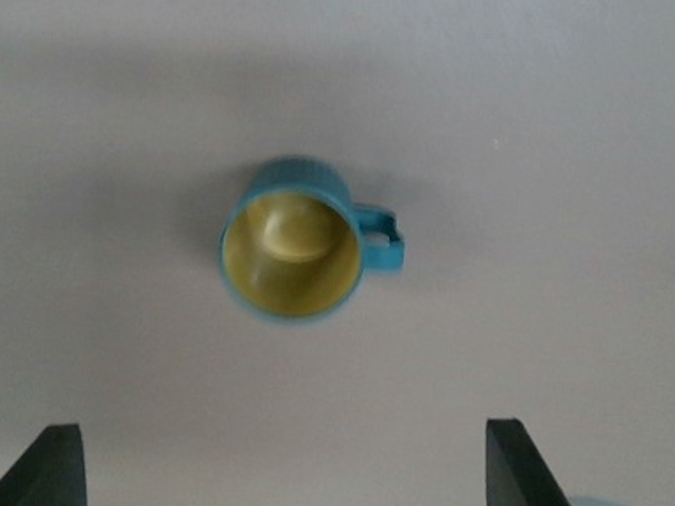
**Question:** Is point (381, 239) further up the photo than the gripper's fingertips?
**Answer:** Yes.

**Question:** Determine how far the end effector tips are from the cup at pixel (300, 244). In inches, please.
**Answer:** 12.1 in from the fingertips.

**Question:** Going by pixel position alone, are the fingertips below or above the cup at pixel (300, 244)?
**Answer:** The fingertips appear below the cup at pixel (300, 244) in the image.

